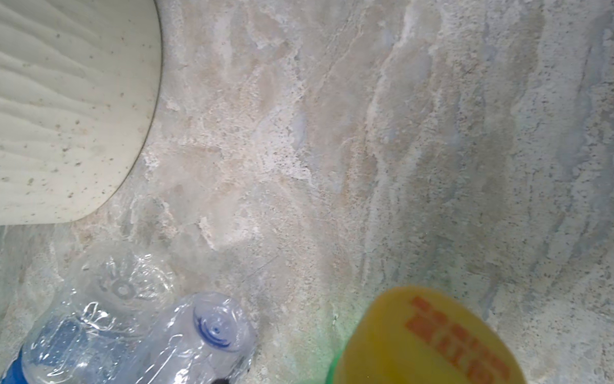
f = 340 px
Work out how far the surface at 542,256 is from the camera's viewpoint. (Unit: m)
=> Around 0.142 meters.
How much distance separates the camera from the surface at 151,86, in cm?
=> Around 25.9 centimeters.
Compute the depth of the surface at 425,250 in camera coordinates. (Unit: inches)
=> Around 6.5 inches.
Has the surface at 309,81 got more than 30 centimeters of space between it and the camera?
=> Nope.
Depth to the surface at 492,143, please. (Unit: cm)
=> Around 15.6 centimeters.
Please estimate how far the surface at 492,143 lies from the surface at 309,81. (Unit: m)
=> Around 0.105 meters.
